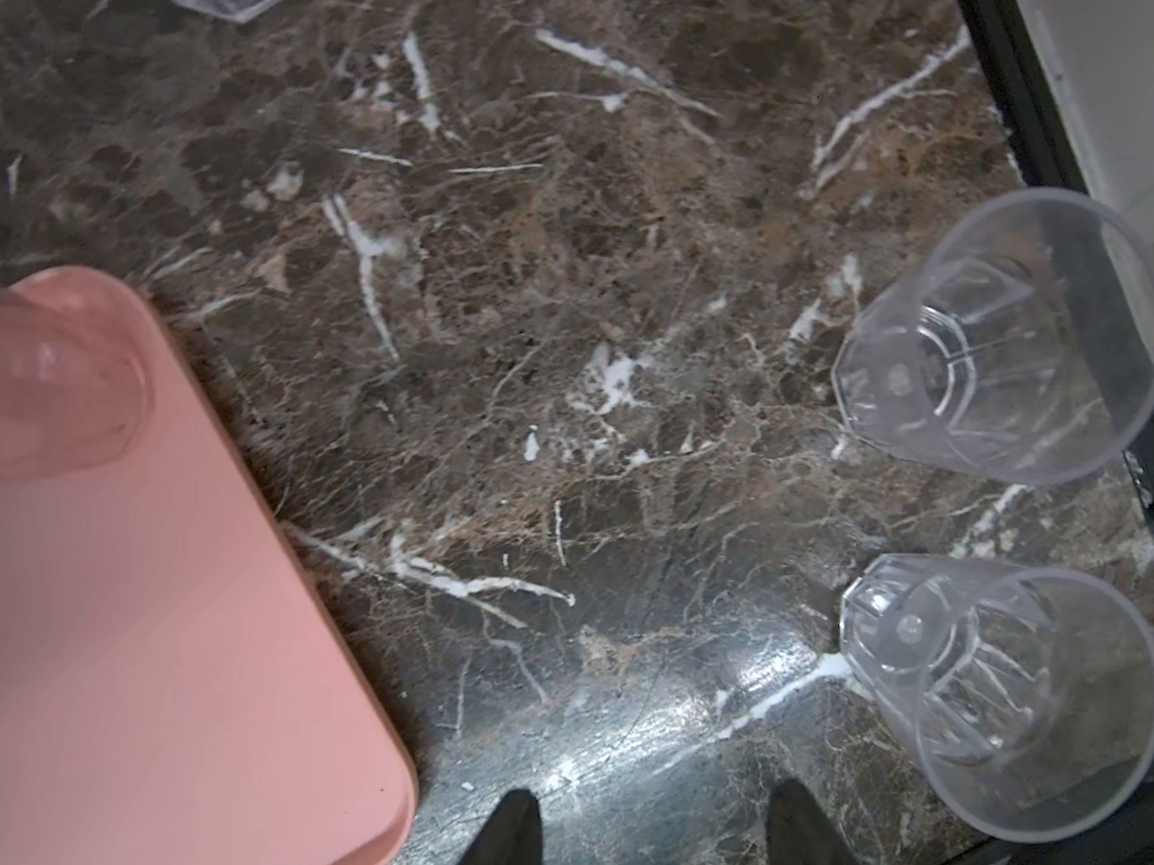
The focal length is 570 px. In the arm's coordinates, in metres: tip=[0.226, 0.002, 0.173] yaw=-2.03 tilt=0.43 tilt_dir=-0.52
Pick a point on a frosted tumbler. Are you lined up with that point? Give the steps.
Frosted tumbler: pixel (957, 397)
Where the gripper would land: (641, 595)
Offset right in the picture ~ 0.145 m
Offset up in the picture ~ 0.084 m
Picture right, in the arm's axes = (cos(yaw), sin(yaw)) = (cos(-2.03), sin(-2.03)) = (-0.443, -0.896)
Picture up, in the arm's axes = (-sin(yaw), cos(yaw)) = (0.896, -0.443)
Move = offset right * picture right + offset up * picture up = 0.145 * (-0.443, -0.896) + 0.084 * (0.896, -0.443) = (0.011, -0.167) m
Goal = tip + move = (0.226, 0.002) + (0.011, -0.167) = (0.237, -0.165) m
Distance to move = sqrt(0.011**2 + (-0.167)**2) = 0.167 m
Lined up (within 0.02 m)? 0.167 >= 0.02, so no
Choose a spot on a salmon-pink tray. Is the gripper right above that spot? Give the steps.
Salmon-pink tray: pixel (109, 692)
Where the gripper would land: (641, 595)
Offset right in the picture ~ -0.231 m
Offset up in the picture ~ -0.035 m
Picture right, in the arm's axes = (cos(yaw), sin(yaw)) = (cos(-2.03), sin(-2.03)) = (-0.443, -0.896)
Picture up, in the arm's axes = (-sin(yaw), cos(yaw)) = (0.896, -0.443)
Move = offset right * picture right + offset up * picture up = -0.231 * (-0.443, -0.896) + (-0.035) * (0.896, -0.443) = (0.071, 0.222) m
Goal = tip + move = (0.226, 0.002) + (0.071, 0.222) = (0.297, 0.224) m
Distance to move = sqrt(0.071**2 + 0.222**2) = 0.233 m
Lined up (within 0.02 m)? 0.233 >= 0.02, so no
